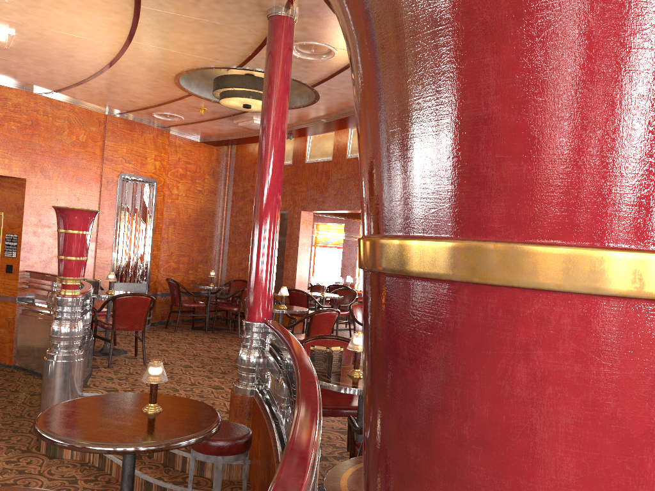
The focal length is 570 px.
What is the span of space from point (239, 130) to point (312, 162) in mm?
1249

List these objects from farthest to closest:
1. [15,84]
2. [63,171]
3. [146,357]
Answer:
1. [63,171]
2. [15,84]
3. [146,357]

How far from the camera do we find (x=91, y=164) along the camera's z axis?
8.07 meters

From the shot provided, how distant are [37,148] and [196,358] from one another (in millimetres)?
3467

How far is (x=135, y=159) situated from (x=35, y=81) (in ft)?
6.33

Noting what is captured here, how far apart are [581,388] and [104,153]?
8.77 metres

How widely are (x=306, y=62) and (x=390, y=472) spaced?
544 centimetres

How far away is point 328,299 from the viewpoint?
10.0 m

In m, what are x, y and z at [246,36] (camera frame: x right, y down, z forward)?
(-0.69, -1.86, 4.86)

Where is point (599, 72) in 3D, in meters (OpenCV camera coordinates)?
(0.12, -0.08, 0.25)

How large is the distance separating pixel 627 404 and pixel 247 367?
161 inches

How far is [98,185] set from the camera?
820 cm

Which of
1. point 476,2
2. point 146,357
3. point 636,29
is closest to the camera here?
point 636,29

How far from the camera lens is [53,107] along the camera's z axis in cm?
752

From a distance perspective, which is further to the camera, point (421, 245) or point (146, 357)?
point (146, 357)

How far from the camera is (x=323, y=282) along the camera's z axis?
925 cm

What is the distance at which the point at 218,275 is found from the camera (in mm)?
10533

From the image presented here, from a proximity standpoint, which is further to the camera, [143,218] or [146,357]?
[143,218]

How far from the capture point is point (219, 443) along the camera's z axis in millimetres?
3075

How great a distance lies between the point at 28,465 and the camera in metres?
4.36

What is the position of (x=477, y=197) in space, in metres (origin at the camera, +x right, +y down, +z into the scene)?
(0.07, -0.03, 0.28)

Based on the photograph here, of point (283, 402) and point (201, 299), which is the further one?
point (201, 299)

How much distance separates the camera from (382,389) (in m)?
0.34
